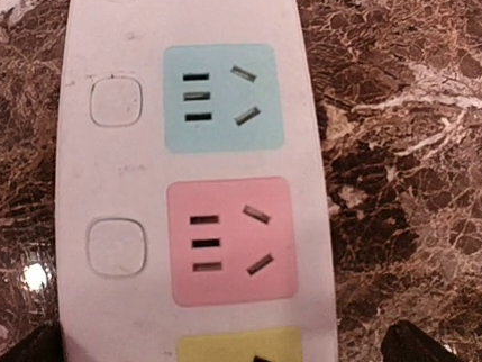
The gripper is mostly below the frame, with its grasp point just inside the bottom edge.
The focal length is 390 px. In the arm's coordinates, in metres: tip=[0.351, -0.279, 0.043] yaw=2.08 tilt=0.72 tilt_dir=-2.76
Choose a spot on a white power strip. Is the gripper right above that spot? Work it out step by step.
White power strip: at (196, 274)
Where the gripper would land: (228, 351)
Gap right in the image ≈ -0.008 m
Gap up in the image ≈ 0.022 m
Image right, in the arm's axes = (cos(yaw), sin(yaw)) = (cos(2.08), sin(2.08)) = (-0.487, 0.873)
Image up, in the arm's axes = (-sin(yaw), cos(yaw)) = (-0.873, -0.487)
Move = gap right × image right + gap up × image up = -0.008 × (-0.487, 0.873) + 0.022 × (-0.873, -0.487) = (-0.015, -0.018) m
New position = tip + move = (0.351, -0.279) + (-0.015, -0.018) = (0.336, -0.297) m
Distance to move = √((-0.015)² + (-0.018)²) = 0.023 m
Lined up (within 0.02 m)? 0.023 ≥ 0.02, so no
